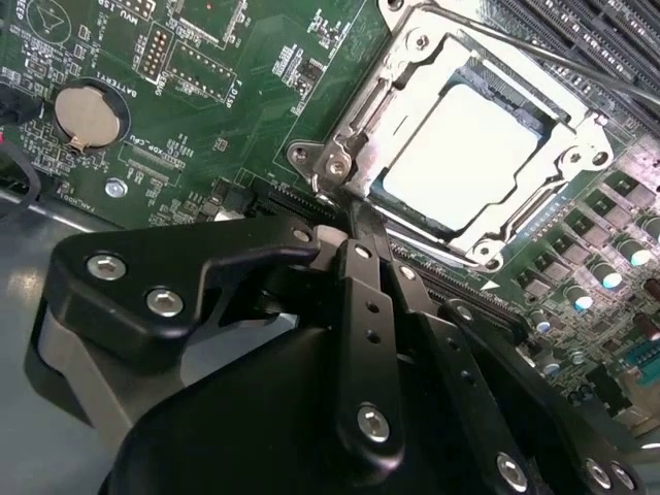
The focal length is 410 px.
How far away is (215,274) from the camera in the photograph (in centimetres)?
9.0

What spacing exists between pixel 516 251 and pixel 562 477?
0.354ft

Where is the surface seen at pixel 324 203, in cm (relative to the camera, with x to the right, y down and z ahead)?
(-0.2, -1.5, 15.5)

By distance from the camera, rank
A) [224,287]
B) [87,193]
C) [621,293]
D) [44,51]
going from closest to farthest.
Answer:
[224,287] < [44,51] < [87,193] < [621,293]

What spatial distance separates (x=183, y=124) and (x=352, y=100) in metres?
0.058

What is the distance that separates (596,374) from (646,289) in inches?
2.29

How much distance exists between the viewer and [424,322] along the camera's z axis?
0.101m

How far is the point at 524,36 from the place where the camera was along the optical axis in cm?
12.6

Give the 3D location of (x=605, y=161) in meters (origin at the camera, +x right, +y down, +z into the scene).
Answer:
(0.102, -0.031, 0.149)

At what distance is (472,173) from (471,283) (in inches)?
2.28

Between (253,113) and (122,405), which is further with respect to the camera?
(253,113)

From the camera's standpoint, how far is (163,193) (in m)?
0.154

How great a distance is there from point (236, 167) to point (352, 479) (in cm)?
11.5

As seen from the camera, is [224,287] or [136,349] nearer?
[136,349]

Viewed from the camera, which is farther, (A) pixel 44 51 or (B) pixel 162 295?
(A) pixel 44 51

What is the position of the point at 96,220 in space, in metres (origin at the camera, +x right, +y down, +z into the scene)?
(-0.091, -0.010, 0.158)

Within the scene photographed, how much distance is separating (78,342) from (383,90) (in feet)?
0.352

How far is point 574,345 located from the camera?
207 millimetres

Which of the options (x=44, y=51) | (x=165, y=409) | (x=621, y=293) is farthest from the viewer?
(x=621, y=293)

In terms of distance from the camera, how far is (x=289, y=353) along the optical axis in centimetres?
8.1

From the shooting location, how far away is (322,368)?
0.266 feet

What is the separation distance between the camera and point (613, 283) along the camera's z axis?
17.3 centimetres

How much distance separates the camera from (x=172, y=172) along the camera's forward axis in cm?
15.0
